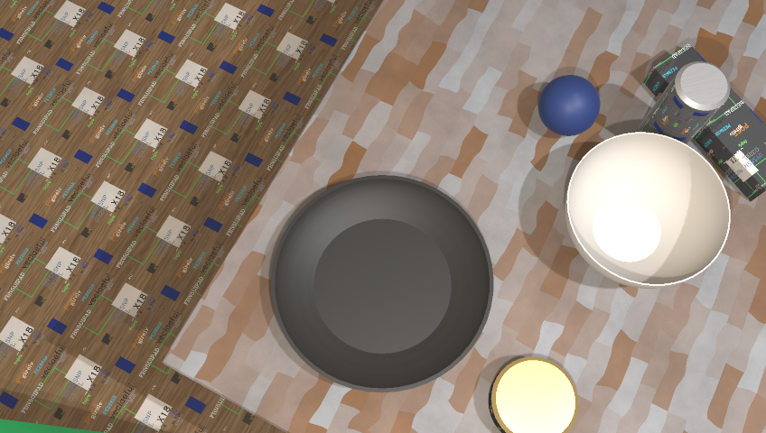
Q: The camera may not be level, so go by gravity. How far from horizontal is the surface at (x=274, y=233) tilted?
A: 0 degrees
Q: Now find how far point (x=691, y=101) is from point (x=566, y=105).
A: 5.0 inches
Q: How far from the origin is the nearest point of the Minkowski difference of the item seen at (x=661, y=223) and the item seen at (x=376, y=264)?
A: 3.3 inches
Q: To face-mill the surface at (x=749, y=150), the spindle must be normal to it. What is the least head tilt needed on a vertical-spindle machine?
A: 0 degrees
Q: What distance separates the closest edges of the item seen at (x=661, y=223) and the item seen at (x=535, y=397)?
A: 3.9 inches
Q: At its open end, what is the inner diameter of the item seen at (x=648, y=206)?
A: 6.2 inches
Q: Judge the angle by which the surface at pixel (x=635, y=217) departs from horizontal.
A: 0 degrees
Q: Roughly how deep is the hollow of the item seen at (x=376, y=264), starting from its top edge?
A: 1.0 inches
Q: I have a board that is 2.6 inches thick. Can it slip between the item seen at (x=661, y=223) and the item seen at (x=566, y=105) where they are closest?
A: no
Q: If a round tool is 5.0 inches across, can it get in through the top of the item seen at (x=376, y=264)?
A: yes
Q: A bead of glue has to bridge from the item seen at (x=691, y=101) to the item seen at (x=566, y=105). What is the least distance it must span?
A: 2.0 inches
